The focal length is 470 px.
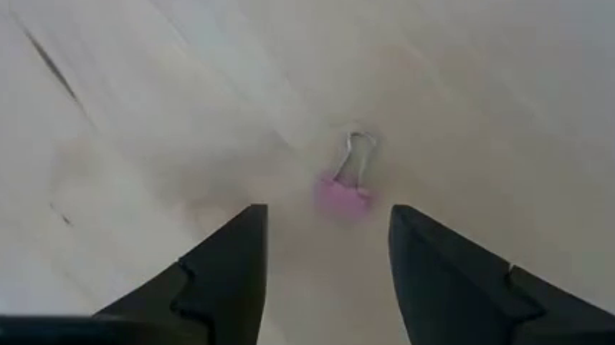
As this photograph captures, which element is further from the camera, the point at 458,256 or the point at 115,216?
the point at 115,216

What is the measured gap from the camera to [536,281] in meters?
0.072

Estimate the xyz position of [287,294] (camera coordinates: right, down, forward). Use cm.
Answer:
(-0.7, 4.0, 15.6)

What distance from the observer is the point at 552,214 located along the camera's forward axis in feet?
0.443

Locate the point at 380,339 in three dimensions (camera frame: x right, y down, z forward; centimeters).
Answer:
(2.3, 5.3, 15.2)

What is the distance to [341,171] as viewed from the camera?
14.5cm

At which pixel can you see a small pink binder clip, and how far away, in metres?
(344, 195), 0.146 metres

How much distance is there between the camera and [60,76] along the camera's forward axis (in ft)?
0.522

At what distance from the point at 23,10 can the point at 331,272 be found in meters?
0.141

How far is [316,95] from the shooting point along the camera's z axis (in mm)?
142

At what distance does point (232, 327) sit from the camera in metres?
0.069

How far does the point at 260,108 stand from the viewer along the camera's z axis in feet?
0.481

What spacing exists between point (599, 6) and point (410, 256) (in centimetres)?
8.9

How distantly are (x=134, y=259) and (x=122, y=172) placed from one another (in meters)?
0.032

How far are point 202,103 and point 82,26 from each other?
0.170 ft

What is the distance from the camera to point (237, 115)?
149 millimetres

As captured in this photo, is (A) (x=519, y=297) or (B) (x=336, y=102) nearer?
(A) (x=519, y=297)

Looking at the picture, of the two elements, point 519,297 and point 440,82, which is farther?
point 440,82
